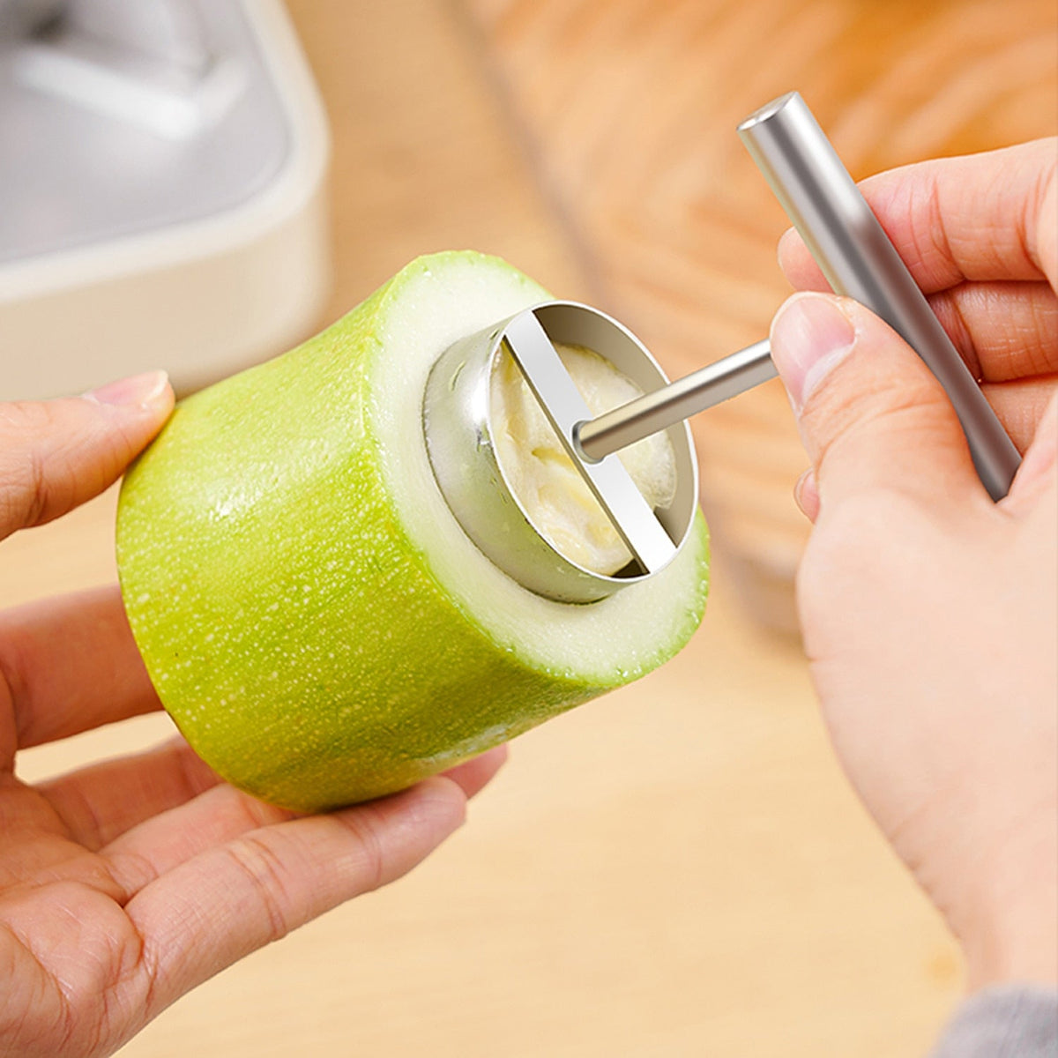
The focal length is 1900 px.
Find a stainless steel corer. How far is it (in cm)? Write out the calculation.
Location: (686, 397)
Opposite edges: (449, 502), (897, 257)
Size in the image = √((897 − 449)² + (502 − 257)²) = 511 px
Actual size ≈ 7.7 cm
Depth = focal length × actual size ÷ size in the image = 1900 × 7.7 ÷ 511 = 28.6 cm
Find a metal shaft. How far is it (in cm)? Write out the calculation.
Location: (868, 264)
Opposite edges: (761, 108), (1011, 480)
Size in the image = √((1011 − 761)² + (480 − 108)²) = 448 px
Actual size ≈ 6.2 cm
Depth = focal length × actual size ÷ size in the image = 1900 × 6.2 ÷ 448 = 26.3 cm
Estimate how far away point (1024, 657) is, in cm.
23.9
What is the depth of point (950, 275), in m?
0.31
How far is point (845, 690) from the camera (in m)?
0.25
